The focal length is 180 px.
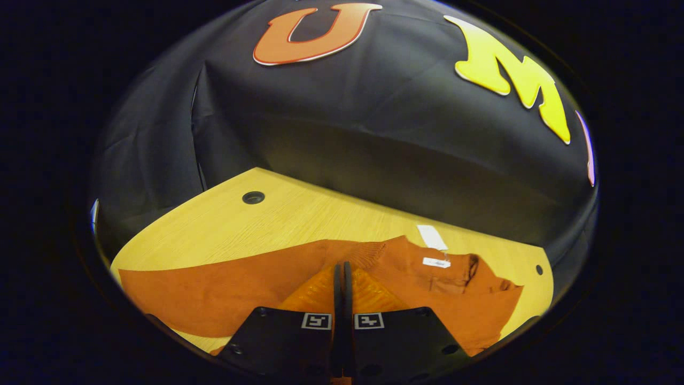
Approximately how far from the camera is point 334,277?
116mm

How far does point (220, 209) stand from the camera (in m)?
0.297

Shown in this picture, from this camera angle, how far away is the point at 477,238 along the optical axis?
0.988 ft

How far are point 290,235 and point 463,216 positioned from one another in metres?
0.363

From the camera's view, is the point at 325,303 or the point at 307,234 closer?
the point at 325,303

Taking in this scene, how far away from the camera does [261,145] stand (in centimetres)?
39.6

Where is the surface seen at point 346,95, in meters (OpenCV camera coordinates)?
(0.007, -0.204, 0.255)

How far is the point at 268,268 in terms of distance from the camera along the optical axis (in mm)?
203

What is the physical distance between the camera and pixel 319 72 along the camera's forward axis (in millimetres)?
239

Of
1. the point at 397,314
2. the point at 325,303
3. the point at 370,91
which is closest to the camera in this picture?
the point at 397,314

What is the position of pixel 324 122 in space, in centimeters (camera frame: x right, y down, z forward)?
(-3.5, -16.3, 29.9)

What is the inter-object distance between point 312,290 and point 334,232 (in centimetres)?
19.5

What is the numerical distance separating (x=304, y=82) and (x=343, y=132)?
0.146m

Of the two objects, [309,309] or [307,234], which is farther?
[307,234]

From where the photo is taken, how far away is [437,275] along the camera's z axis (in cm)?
22.4

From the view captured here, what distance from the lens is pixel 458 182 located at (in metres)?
0.275

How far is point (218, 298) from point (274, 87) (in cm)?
44.9
